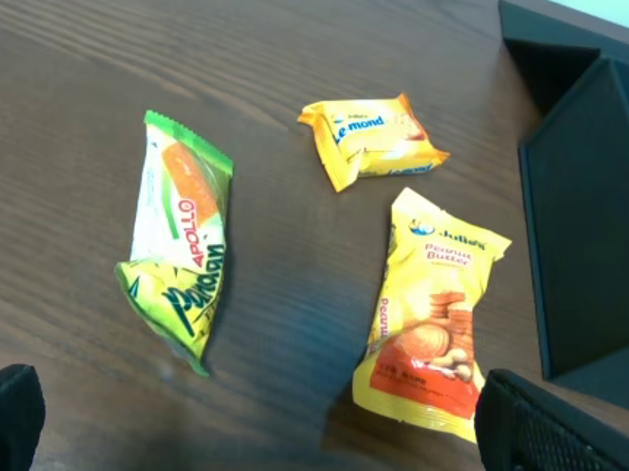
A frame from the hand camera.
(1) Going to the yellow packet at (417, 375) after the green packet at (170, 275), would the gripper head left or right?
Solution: right
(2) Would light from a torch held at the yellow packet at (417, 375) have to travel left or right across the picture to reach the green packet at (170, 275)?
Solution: left
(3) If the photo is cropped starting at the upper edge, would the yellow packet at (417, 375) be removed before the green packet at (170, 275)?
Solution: no
